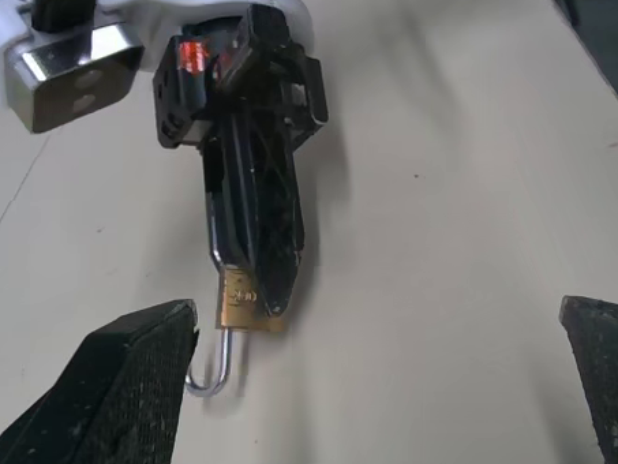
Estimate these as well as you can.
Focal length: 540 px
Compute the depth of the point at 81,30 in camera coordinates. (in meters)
0.167

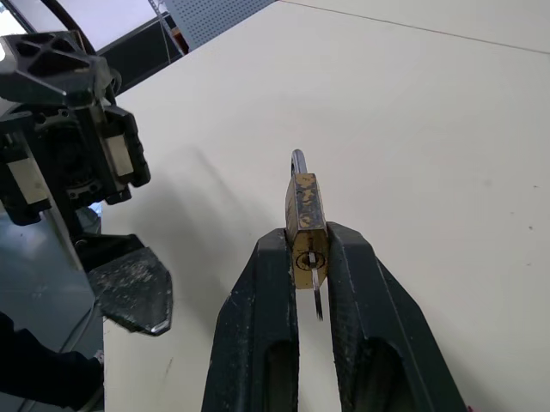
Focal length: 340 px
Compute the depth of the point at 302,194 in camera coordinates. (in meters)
0.096

